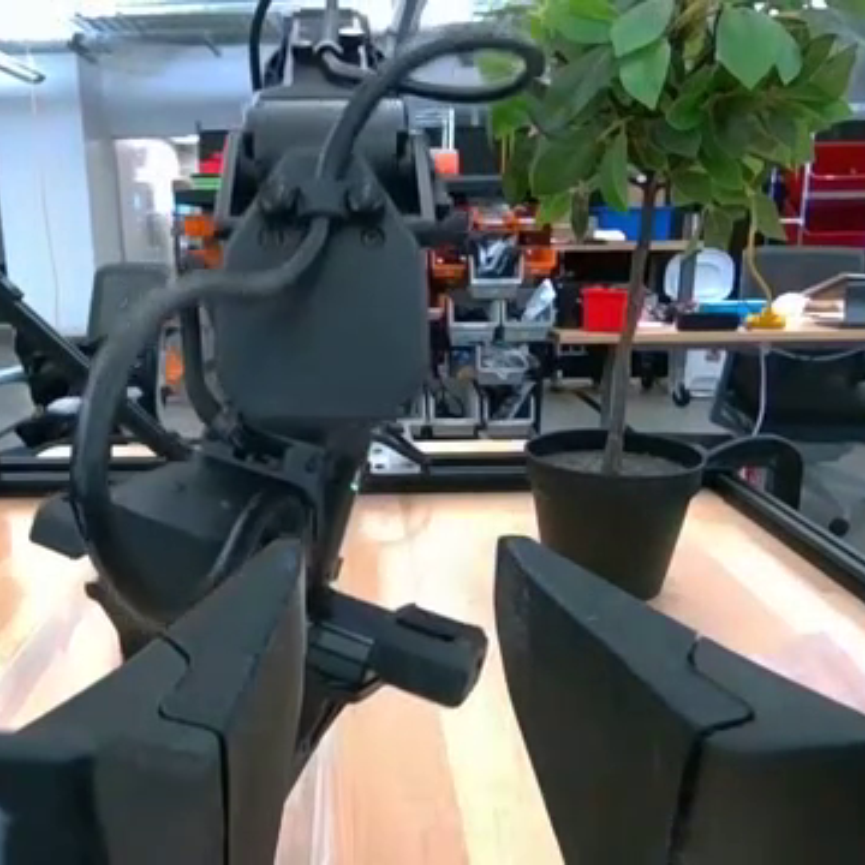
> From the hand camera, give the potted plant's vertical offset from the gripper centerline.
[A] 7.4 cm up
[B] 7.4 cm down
A
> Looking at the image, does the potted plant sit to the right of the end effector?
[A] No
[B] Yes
B
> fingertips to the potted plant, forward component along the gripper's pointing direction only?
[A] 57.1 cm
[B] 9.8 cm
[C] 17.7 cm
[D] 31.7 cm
D
